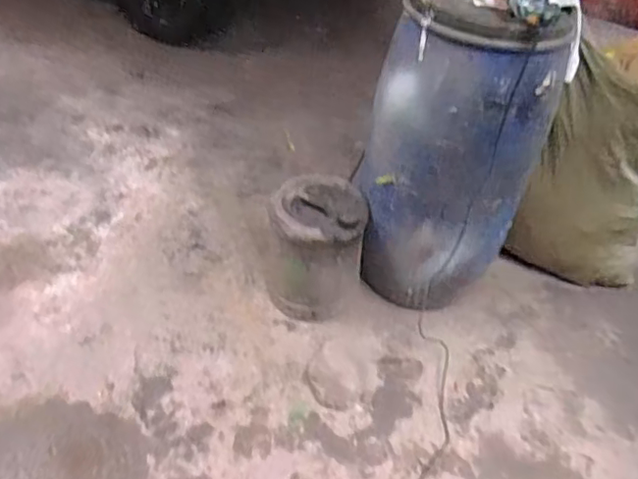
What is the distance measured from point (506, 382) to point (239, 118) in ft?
5.492

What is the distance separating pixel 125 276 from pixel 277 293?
519mm

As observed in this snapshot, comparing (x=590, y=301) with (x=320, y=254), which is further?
(x=590, y=301)

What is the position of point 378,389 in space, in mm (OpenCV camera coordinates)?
(173, 436, 1661)

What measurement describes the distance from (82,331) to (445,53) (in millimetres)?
1315

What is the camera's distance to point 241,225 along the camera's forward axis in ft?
6.980

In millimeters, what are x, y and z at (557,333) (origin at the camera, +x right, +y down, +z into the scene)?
(785, 309, 1880)

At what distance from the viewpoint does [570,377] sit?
1761 millimetres

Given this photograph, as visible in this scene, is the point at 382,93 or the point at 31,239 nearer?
the point at 382,93

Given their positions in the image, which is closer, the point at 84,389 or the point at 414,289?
the point at 84,389

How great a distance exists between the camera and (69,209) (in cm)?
217.5

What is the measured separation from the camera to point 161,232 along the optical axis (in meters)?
2.074

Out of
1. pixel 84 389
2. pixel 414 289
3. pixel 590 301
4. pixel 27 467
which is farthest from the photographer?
pixel 590 301

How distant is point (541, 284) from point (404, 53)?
3.451 feet

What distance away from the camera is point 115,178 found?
2328 millimetres

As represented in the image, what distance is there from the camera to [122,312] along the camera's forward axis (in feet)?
5.912

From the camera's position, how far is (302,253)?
5.477ft

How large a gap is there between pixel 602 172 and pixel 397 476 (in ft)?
3.569

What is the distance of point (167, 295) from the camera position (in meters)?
1.854

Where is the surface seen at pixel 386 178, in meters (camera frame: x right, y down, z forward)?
(0.189, -0.173, 1.604)

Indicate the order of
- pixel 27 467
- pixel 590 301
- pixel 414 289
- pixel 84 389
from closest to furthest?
pixel 27 467 → pixel 84 389 → pixel 414 289 → pixel 590 301

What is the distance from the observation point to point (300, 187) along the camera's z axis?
5.680ft

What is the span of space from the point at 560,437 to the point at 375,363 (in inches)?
21.93
